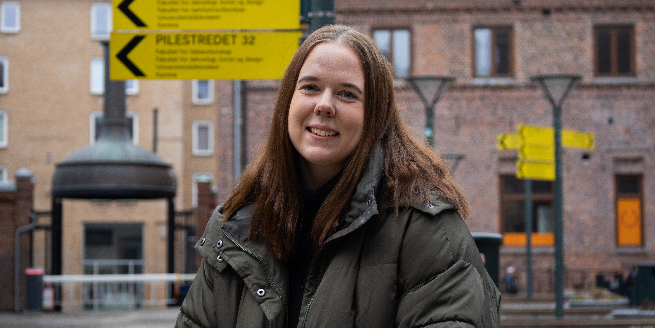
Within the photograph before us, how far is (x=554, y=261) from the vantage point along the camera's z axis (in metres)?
19.7

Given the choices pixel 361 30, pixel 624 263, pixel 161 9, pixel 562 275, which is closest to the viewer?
pixel 361 30

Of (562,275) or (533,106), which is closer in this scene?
(562,275)

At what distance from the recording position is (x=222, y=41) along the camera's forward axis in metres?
4.70

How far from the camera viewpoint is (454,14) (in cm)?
2161

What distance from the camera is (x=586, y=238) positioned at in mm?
21156

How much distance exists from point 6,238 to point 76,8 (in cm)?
1894

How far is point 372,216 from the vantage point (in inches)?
73.4

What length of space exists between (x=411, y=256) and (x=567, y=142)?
36.5 ft

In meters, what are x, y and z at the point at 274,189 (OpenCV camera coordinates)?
(-0.16, 0.08, 2.13)

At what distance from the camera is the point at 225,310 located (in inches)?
80.4

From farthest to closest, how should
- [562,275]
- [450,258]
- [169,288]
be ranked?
[169,288]
[562,275]
[450,258]

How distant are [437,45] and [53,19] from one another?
1882 cm

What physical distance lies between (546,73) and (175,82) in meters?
17.3

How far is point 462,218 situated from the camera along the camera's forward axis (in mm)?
2002

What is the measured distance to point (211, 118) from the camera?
110ft

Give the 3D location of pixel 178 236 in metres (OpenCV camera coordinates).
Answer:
(-6.03, 2.94, 29.03)

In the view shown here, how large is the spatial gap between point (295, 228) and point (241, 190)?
0.26 meters

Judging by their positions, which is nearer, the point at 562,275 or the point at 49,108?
the point at 562,275

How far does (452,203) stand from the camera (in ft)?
6.15

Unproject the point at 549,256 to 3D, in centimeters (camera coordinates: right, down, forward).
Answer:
(656, 272, 2114)

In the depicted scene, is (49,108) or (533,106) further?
(49,108)

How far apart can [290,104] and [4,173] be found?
3286cm
